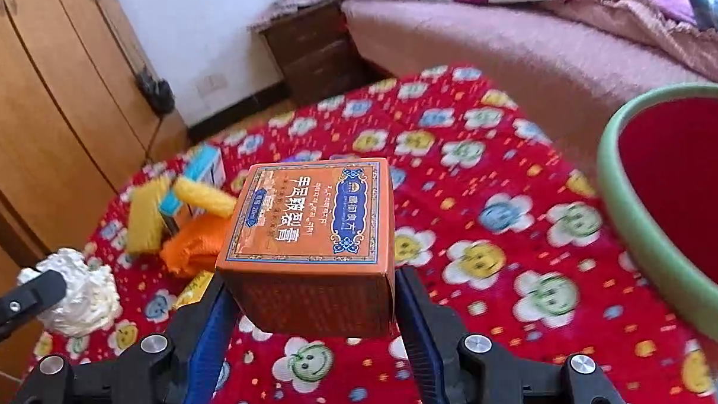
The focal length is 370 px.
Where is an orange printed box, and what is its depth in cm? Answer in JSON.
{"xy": [306, 260], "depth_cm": 9.6}
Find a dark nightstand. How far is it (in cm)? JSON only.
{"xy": [310, 44], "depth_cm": 176.3}
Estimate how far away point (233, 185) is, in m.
0.412
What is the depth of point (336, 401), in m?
0.173
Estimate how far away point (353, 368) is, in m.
0.187
